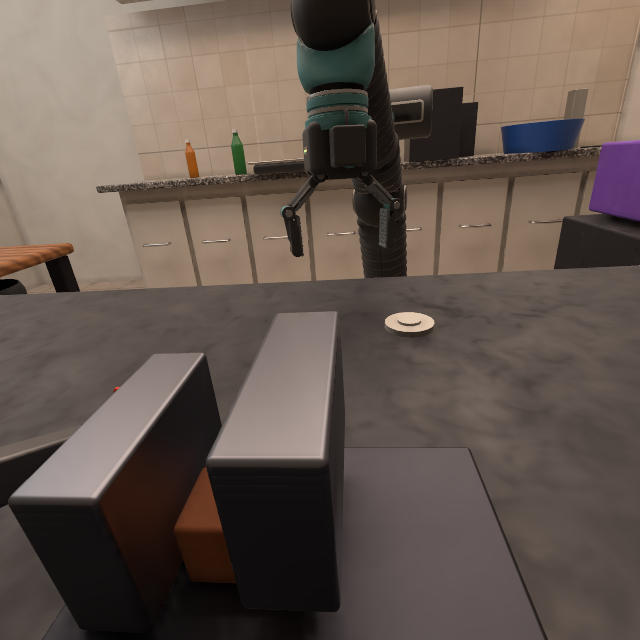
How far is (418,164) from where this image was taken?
2.004 meters

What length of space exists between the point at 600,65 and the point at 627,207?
6.152 ft

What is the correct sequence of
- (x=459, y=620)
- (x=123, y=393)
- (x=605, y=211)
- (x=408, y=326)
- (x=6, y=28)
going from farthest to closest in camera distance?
1. (x=6, y=28)
2. (x=605, y=211)
3. (x=408, y=326)
4. (x=123, y=393)
5. (x=459, y=620)

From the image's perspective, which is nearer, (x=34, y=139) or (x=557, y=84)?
(x=557, y=84)

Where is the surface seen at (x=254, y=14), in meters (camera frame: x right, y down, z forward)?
(-0.404, -1.885, 2.262)

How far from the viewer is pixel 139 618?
11.4 centimetres

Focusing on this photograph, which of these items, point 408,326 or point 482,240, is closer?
point 408,326

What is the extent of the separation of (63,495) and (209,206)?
237.2 centimetres

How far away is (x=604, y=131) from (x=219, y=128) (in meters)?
2.541

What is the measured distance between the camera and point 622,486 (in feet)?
0.620

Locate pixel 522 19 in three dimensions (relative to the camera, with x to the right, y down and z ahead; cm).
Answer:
(120.0, -178.1, 217.2)

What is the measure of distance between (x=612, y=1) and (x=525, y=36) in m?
0.475

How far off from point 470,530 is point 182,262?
252.0cm

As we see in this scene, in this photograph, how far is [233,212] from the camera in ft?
7.432

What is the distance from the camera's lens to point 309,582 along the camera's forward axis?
0.311ft

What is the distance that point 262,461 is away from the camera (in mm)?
80

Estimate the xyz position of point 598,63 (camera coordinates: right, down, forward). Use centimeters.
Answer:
(169.3, -155.9, 222.8)

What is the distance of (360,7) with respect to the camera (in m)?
0.326

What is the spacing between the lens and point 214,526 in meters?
0.120

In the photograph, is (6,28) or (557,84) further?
(6,28)

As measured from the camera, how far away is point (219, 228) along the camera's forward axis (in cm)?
231.2

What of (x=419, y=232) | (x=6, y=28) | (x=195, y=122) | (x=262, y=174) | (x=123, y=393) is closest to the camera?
(x=123, y=393)

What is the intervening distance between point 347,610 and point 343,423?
0.062 meters
